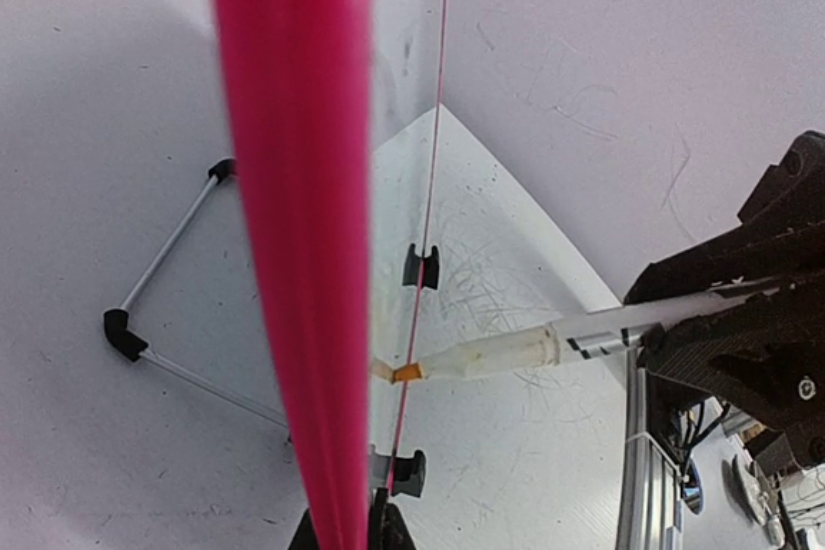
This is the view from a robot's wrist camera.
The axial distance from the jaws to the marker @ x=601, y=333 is 0.021m.
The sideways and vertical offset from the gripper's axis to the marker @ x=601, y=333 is 0.054m to the right and 0.033m up.
